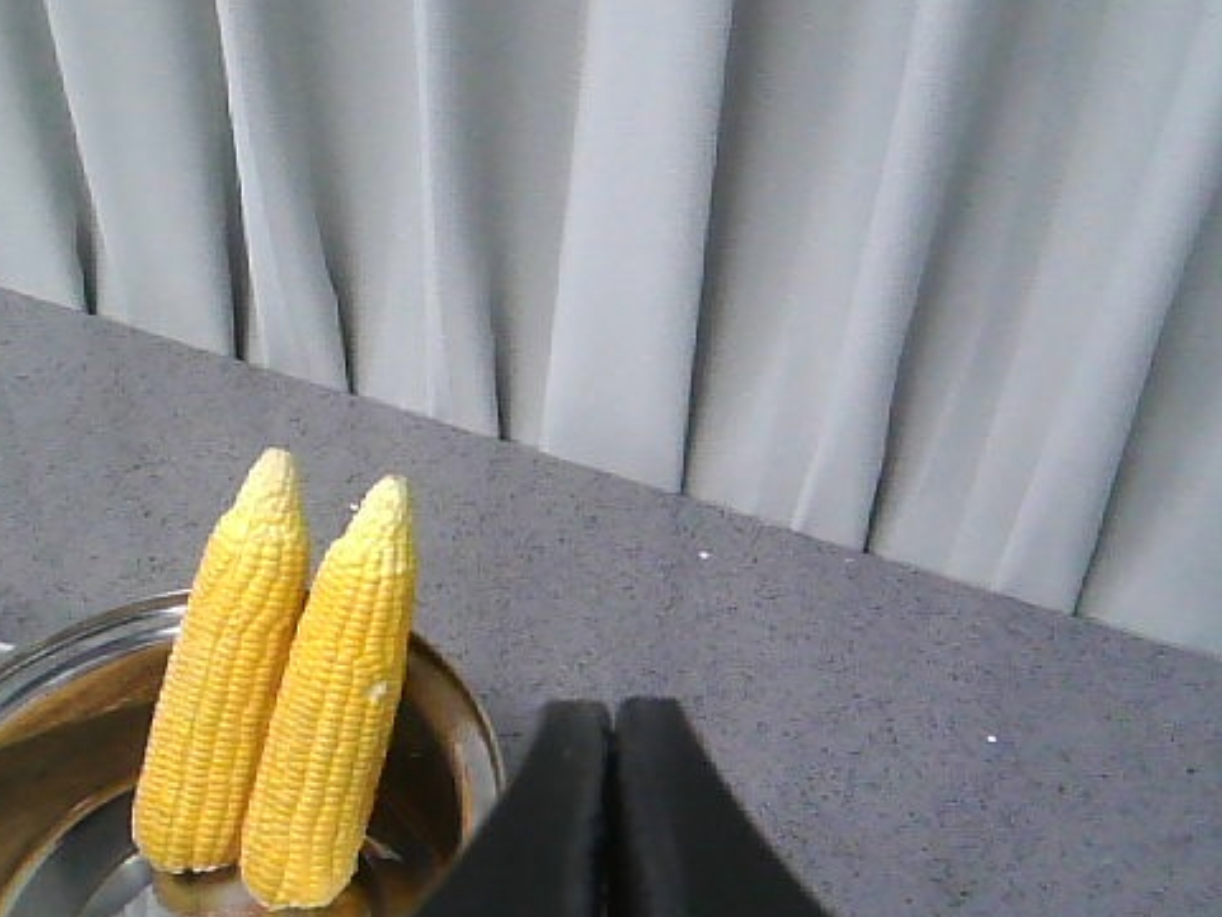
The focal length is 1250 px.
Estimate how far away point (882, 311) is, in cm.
67.5
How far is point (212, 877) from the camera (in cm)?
52.1
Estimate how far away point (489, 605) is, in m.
0.739
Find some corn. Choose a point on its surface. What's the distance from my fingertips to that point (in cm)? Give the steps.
Where the fingertips would meet: at (617, 791), depth: about 12.0 cm
Corn: at (245, 605), depth: about 49.5 cm
Forward = object depth - fingertip depth = 49.5 - 12.0 = 37.5 cm
Right of the fingertips: about -14.6 cm
Down from the fingertips: about 2.0 cm
Distance = sqrt(forward^2 + right^2 + down^2) = sqrt(37.5^2 + (-14.6)^2 + 2.0^2) = 40.3 cm
